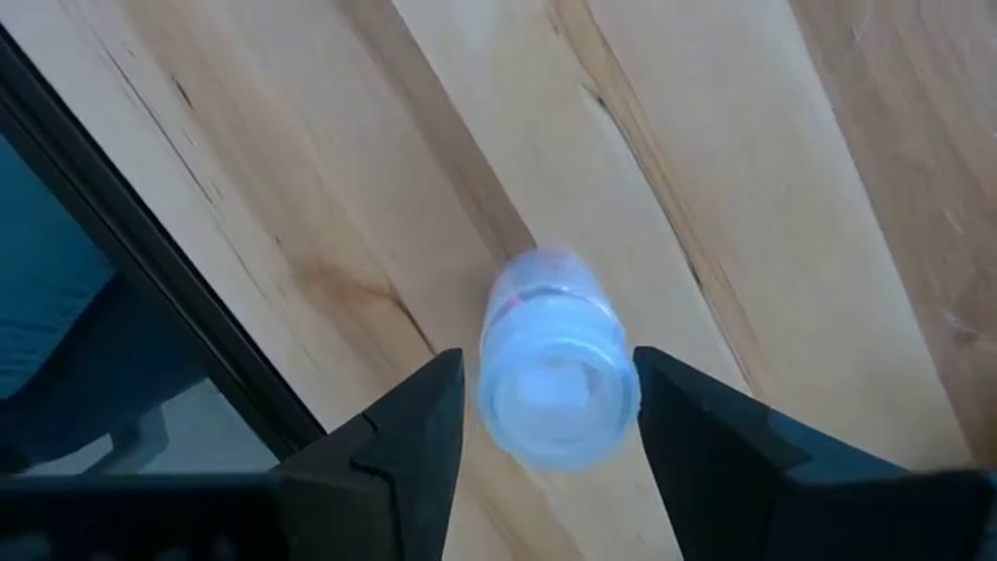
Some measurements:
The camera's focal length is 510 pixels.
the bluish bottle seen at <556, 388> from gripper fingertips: 2.2 cm.
